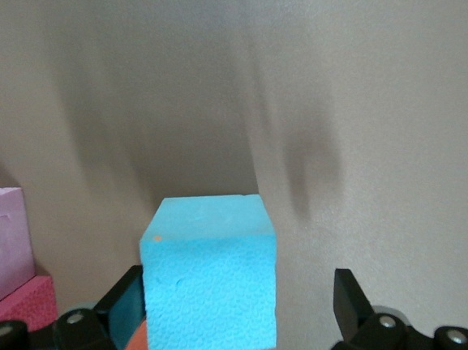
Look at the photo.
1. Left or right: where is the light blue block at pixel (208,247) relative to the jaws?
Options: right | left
left
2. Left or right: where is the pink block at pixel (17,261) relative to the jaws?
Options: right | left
left
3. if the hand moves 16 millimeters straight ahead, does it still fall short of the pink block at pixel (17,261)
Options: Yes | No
Yes
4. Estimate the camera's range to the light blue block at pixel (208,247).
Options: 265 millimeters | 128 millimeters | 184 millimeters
128 millimeters
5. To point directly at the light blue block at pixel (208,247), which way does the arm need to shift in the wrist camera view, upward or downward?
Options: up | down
up
